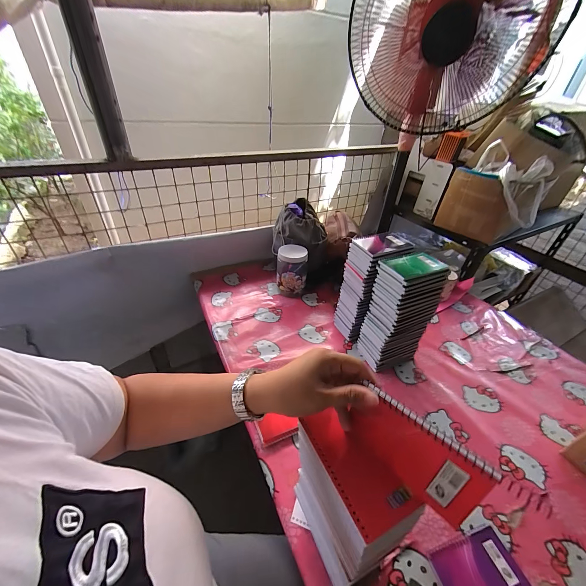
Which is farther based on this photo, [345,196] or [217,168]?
[345,196]

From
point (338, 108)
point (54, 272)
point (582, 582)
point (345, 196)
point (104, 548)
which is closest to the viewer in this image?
point (104, 548)

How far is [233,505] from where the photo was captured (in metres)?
1.01

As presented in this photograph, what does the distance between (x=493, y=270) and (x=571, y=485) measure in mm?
948

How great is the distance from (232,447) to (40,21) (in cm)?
219.2

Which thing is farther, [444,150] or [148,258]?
[444,150]

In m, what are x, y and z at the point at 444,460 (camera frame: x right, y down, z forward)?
(0.138, 0.153, 0.248)

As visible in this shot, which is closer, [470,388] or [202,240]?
[470,388]

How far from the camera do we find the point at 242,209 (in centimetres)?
99.9

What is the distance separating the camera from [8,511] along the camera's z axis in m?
0.16

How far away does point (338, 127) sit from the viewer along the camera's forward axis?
253.9cm

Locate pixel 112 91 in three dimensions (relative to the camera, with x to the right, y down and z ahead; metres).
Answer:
(-0.413, -0.460, 0.622)

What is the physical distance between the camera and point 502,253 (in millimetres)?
1465

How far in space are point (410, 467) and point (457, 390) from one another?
0.49 m

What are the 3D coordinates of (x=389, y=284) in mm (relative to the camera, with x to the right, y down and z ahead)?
(211, -18, 597)

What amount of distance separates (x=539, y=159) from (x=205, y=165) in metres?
1.02

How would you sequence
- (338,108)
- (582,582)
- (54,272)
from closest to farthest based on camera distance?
(582,582) → (54,272) → (338,108)

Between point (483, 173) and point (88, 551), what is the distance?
1185mm

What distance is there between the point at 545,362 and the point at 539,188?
21.53 inches

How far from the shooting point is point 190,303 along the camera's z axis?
3.432 ft

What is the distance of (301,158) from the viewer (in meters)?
1.00

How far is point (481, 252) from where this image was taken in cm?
98.6

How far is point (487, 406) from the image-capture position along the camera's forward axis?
0.65 m
